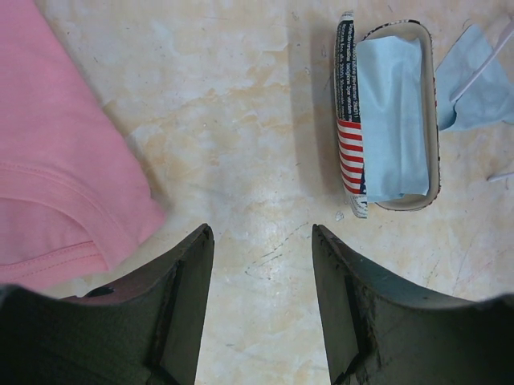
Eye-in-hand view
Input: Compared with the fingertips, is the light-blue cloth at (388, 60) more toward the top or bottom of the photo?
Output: Top
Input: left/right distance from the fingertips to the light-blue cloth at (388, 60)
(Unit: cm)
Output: Right 10 centimetres
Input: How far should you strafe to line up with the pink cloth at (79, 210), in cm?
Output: Left 11 centimetres
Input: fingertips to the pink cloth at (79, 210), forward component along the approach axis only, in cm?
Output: 3 centimetres
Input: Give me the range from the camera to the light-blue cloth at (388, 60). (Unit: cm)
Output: 26 centimetres
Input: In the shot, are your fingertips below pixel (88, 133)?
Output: Yes
